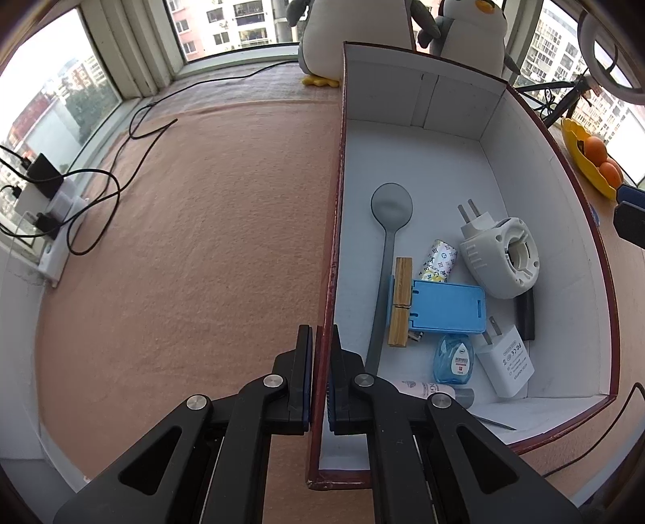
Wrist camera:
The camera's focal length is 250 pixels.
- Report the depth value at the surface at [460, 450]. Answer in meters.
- 0.045 meters
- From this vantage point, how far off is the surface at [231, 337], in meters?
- 0.174 meters
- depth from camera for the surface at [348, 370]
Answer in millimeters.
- 87 millimeters
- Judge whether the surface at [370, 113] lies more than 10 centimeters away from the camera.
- yes
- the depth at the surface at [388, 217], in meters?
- 0.197 meters
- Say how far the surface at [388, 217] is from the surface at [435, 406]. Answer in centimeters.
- 16.0 centimeters
